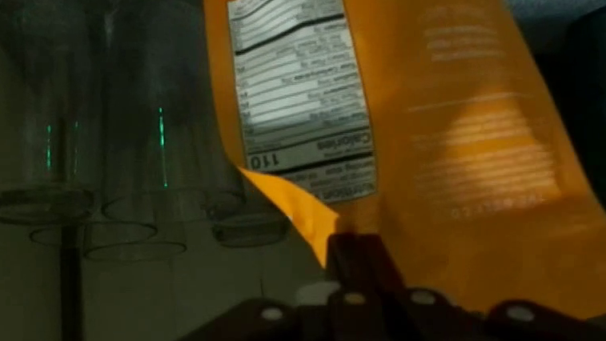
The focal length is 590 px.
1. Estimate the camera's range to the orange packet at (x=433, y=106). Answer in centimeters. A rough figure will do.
19
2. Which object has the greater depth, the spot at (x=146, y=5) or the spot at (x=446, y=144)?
spot at (x=146, y=5)
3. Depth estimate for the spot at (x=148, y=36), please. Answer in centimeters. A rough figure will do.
35
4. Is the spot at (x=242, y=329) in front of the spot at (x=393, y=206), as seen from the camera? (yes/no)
Yes.
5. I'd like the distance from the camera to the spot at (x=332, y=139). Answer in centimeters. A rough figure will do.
18
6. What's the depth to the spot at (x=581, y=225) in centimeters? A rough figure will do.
18
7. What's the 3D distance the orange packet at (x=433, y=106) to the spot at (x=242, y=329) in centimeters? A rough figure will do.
10
